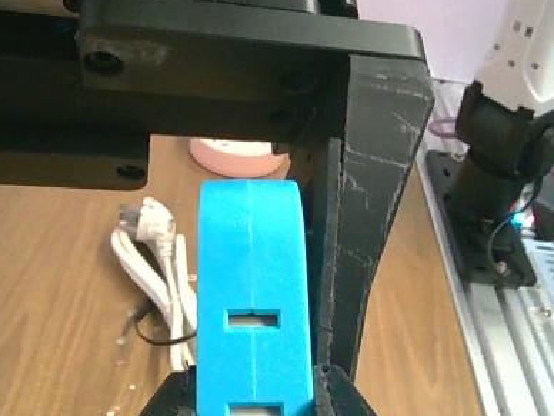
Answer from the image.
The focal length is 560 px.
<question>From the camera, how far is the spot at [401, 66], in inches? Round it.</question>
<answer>~4 inches</answer>
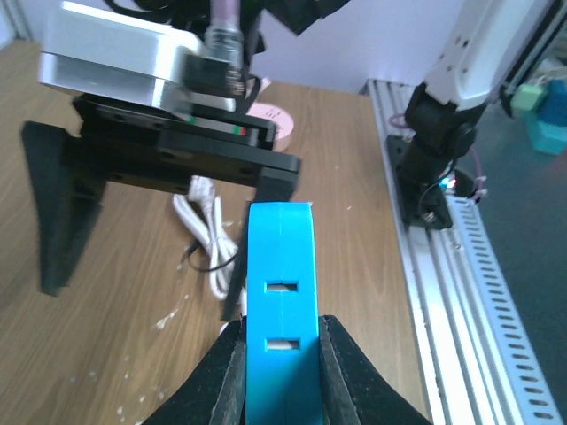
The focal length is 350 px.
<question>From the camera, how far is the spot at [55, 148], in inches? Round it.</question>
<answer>~6 inches</answer>
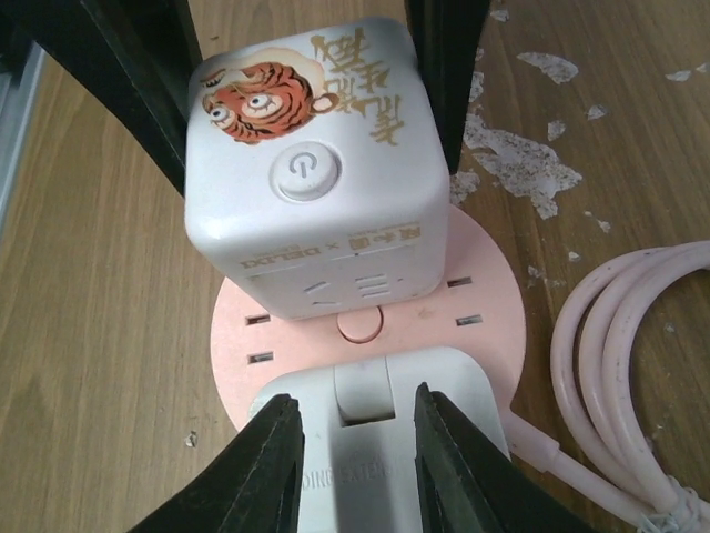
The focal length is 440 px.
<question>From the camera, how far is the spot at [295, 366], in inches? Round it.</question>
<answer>~5 inches</answer>
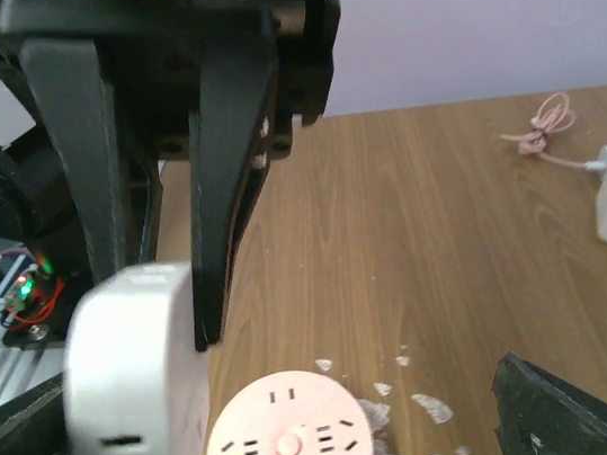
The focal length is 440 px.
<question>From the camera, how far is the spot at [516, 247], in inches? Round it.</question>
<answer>~15 inches</answer>
